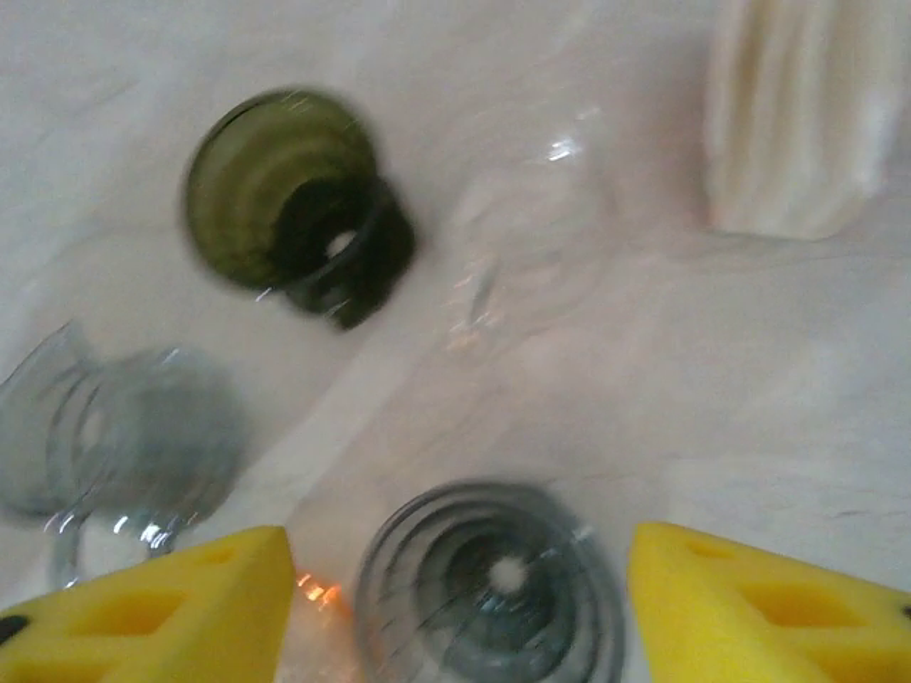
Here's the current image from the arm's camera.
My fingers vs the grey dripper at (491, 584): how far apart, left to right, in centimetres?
right by 2.0

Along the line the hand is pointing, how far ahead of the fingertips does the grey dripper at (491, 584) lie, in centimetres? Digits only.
13.5

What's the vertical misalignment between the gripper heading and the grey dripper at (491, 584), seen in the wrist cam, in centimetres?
down by 16.6

